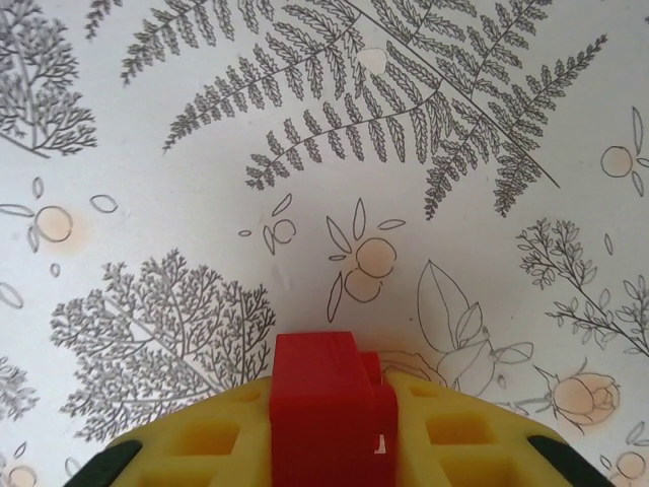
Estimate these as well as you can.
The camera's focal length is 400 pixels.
<question>Estimate, in the real 3D scene, the distance from the spot at [381, 27] to the spot at [464, 156]. (in centimeters) No need to be exact.</question>
<answer>4 centimetres</answer>
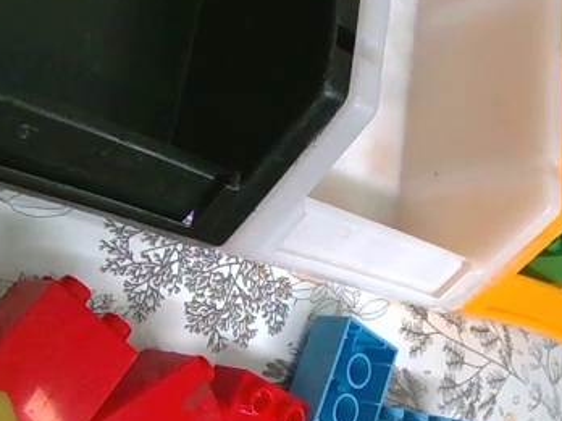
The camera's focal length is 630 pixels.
<question>Estimate, in the real 3D scene, the distance from the spot at [183, 110] to the spot at [257, 76].
[A] 4 centimetres
[B] 2 centimetres</question>
<answer>[A] 4 centimetres</answer>
